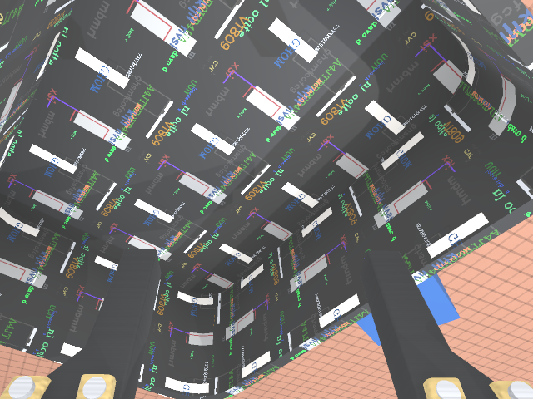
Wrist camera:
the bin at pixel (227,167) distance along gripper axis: 7 centimetres
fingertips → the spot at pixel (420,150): 9 centimetres
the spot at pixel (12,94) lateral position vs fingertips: 8 centimetres to the left
